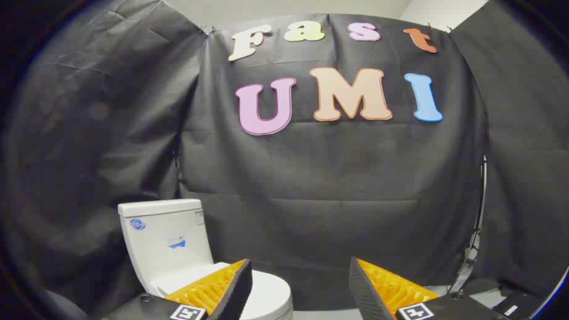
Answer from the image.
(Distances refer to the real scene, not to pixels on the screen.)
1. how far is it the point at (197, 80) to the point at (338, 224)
about 125.6 cm
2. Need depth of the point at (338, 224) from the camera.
about 80.4 cm
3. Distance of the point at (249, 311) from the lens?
about 36.2 cm
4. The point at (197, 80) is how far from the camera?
about 112.9 cm
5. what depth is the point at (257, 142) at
about 96.1 cm
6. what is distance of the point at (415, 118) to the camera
about 80.5 cm
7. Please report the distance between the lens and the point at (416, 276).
about 68.0 cm
